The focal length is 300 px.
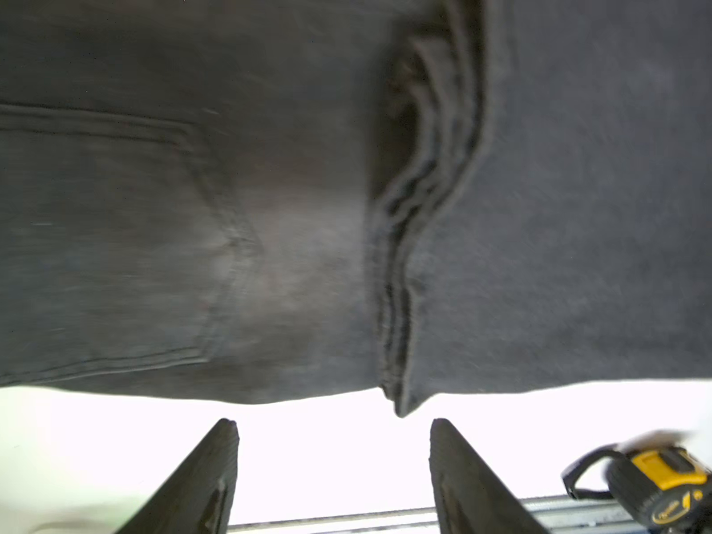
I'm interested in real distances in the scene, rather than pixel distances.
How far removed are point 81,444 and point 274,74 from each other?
0.256 metres

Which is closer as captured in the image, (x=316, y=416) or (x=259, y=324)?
(x=259, y=324)

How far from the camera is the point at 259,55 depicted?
0.112 meters

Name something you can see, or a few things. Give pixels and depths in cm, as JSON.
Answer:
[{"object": "yellow tape measure", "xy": [657, 481], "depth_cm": 27.0}, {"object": "trousers", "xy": [140, 208], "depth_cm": 12.3}]

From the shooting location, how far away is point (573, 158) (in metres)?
0.137

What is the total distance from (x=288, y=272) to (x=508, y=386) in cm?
16.2

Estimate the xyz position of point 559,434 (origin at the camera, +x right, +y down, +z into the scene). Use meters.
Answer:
(0.171, 0.132, 0.266)

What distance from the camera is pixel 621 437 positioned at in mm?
281

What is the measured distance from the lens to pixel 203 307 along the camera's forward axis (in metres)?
0.143

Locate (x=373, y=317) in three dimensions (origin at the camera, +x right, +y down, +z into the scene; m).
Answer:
(0.009, 0.025, 0.164)

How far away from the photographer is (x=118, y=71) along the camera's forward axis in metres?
0.107

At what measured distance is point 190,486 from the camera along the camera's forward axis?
0.209 feet

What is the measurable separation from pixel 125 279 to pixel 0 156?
6.0cm

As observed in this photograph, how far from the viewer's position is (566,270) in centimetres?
16.0

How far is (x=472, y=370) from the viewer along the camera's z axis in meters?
0.186

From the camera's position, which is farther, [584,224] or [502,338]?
[502,338]

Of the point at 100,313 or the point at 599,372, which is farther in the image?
the point at 599,372

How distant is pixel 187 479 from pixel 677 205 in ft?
0.746
